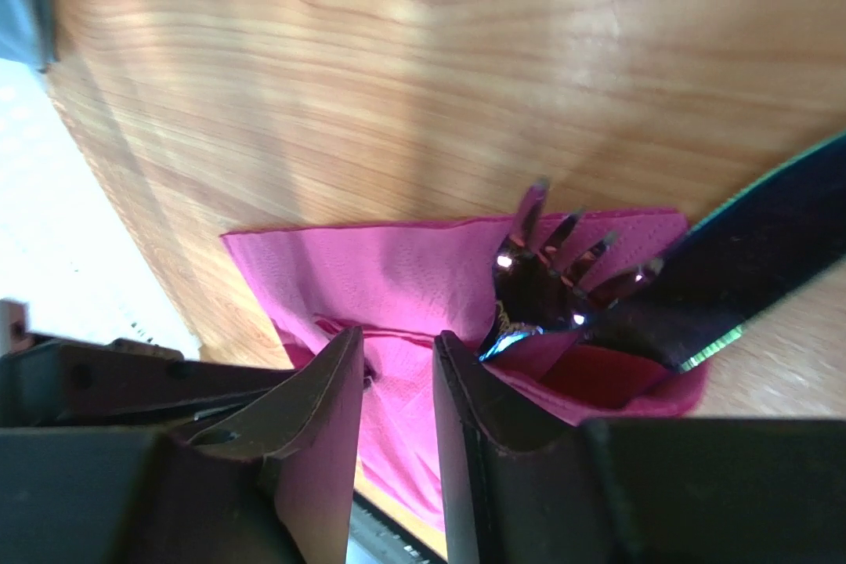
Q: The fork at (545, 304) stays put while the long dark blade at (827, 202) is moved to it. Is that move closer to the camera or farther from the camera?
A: Farther
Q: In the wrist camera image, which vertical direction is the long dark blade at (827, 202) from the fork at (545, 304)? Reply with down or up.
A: Up
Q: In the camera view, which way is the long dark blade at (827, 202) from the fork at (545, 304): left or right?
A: Right
